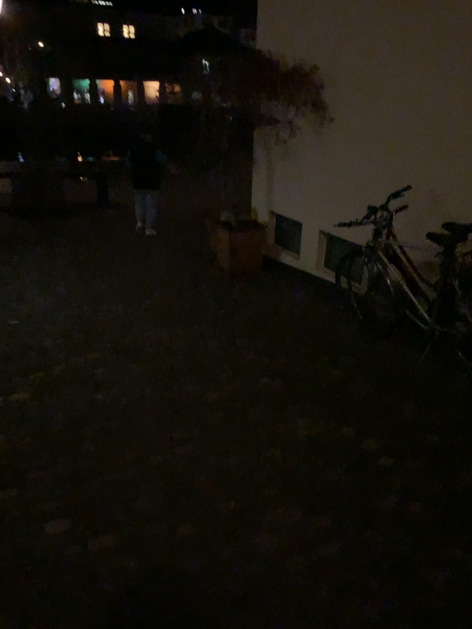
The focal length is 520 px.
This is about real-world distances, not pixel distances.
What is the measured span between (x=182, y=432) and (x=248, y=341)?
1.43 meters

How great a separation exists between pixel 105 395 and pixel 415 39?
3.33m

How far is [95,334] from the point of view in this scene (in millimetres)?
4082

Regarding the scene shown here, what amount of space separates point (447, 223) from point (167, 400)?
6.79ft

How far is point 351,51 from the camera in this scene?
4.55 meters

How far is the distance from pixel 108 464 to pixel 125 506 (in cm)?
33

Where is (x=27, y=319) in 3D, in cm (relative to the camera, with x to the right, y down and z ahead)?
(-173, 10, 434)

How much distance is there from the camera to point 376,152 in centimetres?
437

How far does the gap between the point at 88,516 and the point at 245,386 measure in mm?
1396

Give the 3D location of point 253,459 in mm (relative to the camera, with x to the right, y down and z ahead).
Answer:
(85, 711, 2443)

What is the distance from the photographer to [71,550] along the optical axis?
185cm

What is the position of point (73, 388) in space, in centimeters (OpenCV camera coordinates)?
(-97, 49, 314)

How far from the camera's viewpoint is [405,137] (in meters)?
4.03

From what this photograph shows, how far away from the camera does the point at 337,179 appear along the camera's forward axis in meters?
4.94

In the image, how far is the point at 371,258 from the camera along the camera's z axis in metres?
4.05

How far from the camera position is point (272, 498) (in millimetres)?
2156

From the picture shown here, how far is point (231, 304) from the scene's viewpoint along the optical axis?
16.3 ft

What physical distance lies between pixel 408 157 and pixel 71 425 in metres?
3.10
